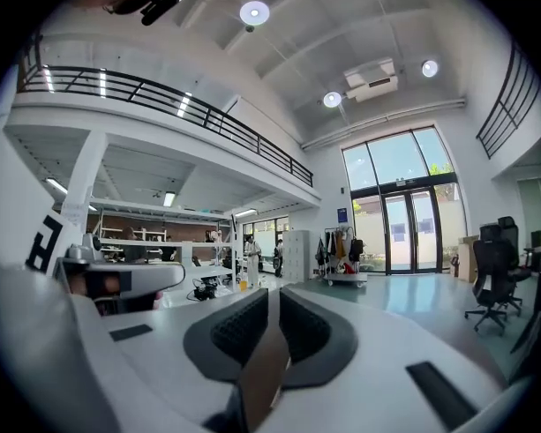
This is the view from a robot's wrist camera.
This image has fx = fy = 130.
Does pixel column 394, row 195 sit beyond the 5 m mark from the camera? Write 1 for yes and 0 for no. 0
I need the actual distance from pixel column 209, row 163 to pixel column 300, row 118, not the on-screen one. Report lengths in meters. Number only. 4.43
Tell me the distance from the viewpoint to pixel column 327, row 249. Report lengths in meters. Number only. 3.68
In the actual world, pixel column 347, row 238 is how far from pixel column 327, row 249, in meters? Number only. 0.67
